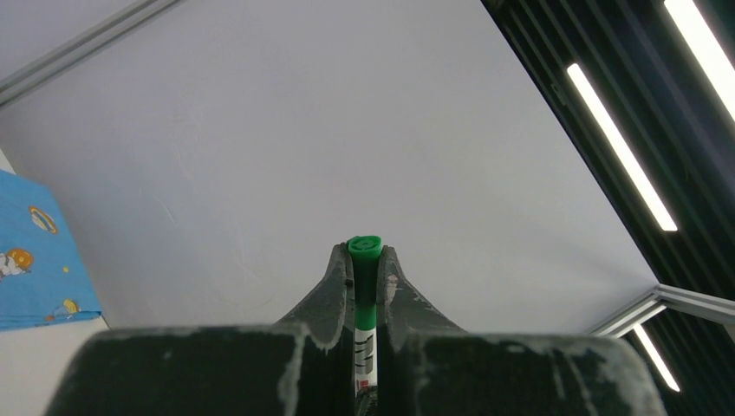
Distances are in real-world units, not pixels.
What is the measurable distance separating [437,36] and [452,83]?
10.0cm

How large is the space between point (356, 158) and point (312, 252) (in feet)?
0.668

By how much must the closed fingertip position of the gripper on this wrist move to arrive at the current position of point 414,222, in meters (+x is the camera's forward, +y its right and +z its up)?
(0.583, 0.082, -0.007)

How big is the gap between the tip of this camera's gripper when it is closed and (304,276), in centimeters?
60.6

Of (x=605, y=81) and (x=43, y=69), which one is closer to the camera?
(x=43, y=69)

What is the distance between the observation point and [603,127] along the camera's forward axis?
85.70 inches

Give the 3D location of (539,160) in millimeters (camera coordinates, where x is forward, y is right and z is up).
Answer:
(737, 328, 96)

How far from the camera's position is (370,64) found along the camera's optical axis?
2.435ft

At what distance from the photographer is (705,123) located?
1.670m

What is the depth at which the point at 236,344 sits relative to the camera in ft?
0.109

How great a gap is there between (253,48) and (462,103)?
430 millimetres

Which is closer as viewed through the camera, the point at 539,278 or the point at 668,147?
the point at 539,278

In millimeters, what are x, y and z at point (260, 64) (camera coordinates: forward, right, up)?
(743, -225, 288)

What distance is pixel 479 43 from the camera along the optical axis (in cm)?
74.5

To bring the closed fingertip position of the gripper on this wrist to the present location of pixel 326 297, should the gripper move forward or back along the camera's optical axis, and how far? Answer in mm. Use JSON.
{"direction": "back", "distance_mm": 55}

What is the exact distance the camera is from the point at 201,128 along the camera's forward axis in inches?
29.04

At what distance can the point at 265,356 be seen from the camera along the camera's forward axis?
0.107 ft

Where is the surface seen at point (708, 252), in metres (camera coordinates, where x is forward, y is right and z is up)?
(2.041, 1.843, -0.239)

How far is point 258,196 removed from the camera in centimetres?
73.4

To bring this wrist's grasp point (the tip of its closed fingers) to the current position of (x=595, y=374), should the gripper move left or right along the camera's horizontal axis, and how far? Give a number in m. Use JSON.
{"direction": "right", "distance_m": 0.021}

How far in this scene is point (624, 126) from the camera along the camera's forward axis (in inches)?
81.28

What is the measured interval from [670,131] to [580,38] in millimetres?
662

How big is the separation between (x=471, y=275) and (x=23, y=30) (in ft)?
3.062

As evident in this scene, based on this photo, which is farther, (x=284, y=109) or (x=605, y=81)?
(x=605, y=81)

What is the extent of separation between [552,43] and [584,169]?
181.0cm
